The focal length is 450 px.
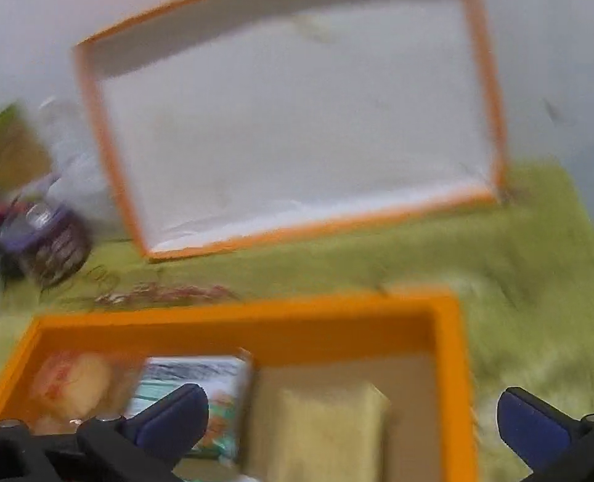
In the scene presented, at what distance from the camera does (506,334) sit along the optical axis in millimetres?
326

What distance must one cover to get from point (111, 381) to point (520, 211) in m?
0.427

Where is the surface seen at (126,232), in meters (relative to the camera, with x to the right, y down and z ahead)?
(-0.223, -0.013, 0.573)

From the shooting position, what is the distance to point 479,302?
36.0 cm

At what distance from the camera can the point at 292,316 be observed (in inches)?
12.88

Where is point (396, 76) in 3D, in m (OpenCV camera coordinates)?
(0.100, -0.174, 0.451)

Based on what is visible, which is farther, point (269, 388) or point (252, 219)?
point (252, 219)

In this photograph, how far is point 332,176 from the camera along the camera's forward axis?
501mm

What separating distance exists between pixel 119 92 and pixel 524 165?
0.489m

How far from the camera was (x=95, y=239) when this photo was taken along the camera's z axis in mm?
601

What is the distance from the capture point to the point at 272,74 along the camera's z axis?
0.462 m

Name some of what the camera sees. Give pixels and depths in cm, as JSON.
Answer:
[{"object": "yellow packet", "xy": [325, 431], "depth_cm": 24.6}]

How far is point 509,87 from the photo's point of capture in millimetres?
466

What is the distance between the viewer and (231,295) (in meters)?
0.446

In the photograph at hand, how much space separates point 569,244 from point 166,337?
0.377 meters

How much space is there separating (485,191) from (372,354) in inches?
9.43

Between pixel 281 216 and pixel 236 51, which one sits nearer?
pixel 236 51

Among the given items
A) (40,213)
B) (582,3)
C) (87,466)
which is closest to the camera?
(87,466)
